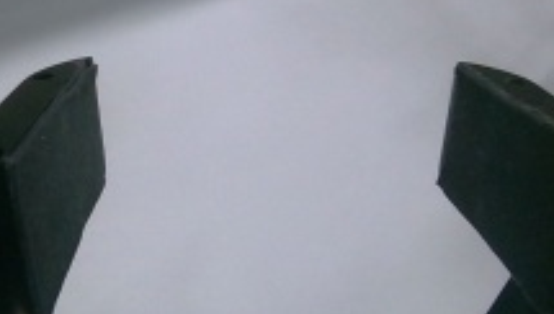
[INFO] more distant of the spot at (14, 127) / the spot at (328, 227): the spot at (328, 227)
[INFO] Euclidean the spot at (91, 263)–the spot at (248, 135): 0.099 meters
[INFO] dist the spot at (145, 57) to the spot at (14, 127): 0.184 meters
